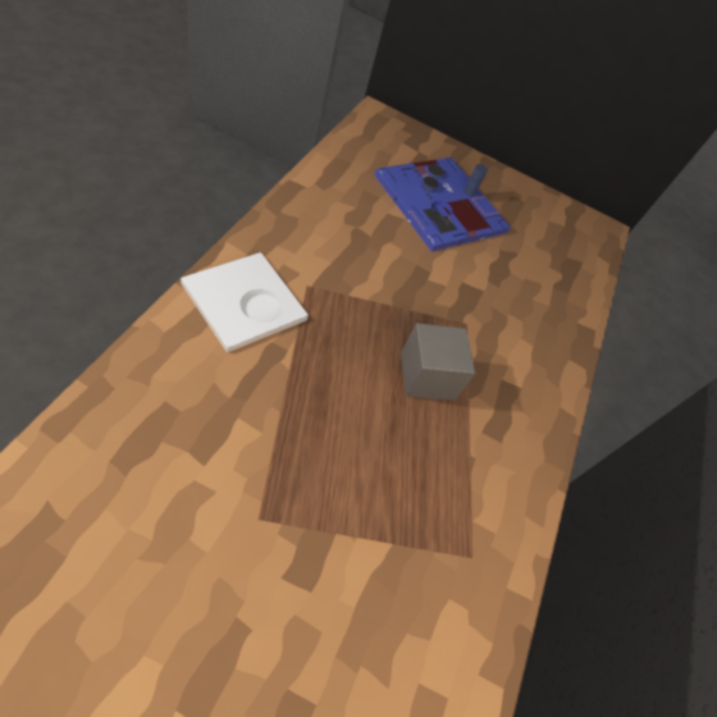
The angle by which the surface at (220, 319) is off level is 0 degrees.
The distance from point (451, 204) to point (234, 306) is 38.3 cm.
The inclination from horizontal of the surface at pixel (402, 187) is 1 degree.
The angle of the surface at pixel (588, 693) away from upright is 0 degrees.
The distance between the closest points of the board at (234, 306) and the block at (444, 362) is 11.8 cm.
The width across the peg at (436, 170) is 2.7 cm.
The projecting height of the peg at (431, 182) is 1.0 cm.
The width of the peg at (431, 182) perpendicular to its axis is 2.5 cm.
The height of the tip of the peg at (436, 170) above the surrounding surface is 0.7 cm.
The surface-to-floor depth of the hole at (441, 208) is 0.8 cm.
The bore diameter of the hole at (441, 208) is 3.3 cm.
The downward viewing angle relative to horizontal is 53 degrees.
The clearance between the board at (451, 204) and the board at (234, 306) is 22.7 cm.
